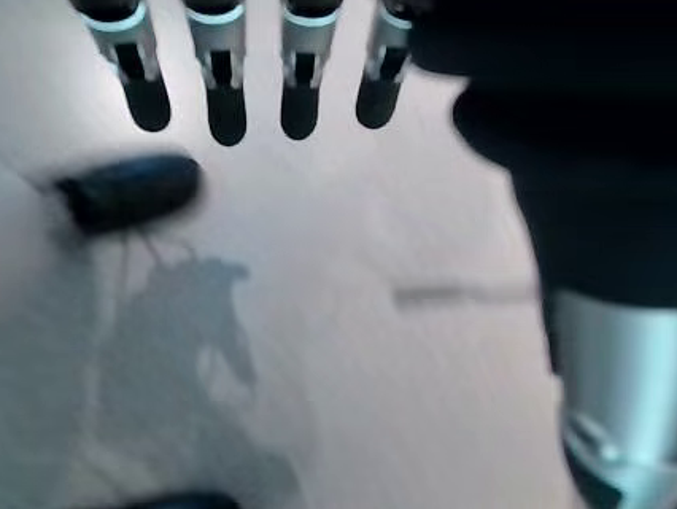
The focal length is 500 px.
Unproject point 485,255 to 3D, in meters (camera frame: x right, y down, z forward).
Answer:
(0.157, 0.002, 0.562)

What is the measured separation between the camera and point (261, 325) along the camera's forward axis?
1.567ft

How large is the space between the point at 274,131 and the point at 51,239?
0.228 metres

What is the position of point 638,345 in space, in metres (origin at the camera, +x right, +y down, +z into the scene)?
(0.120, 0.038, 0.215)

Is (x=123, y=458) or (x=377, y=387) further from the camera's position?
(x=377, y=387)

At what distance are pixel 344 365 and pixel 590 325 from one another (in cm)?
31.3

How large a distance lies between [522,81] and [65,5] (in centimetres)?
44.2

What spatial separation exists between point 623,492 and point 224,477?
339mm

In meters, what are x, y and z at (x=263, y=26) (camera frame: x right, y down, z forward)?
(-0.072, -0.212, 0.486)

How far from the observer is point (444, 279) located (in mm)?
545

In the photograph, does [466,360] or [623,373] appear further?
[466,360]

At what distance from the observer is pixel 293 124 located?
276 mm

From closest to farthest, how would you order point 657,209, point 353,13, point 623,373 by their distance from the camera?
point 657,209, point 623,373, point 353,13

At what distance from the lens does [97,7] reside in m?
0.162

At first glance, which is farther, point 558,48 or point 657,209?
point 657,209

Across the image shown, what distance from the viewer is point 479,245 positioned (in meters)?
0.560

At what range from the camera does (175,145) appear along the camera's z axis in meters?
0.462

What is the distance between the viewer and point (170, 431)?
17.62 inches

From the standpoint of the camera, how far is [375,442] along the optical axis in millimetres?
519

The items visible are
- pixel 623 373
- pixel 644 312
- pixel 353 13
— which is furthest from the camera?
pixel 353 13

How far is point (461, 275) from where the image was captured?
0.552 meters

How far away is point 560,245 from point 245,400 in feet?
1.168

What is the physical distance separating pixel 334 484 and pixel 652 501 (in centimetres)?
31.0
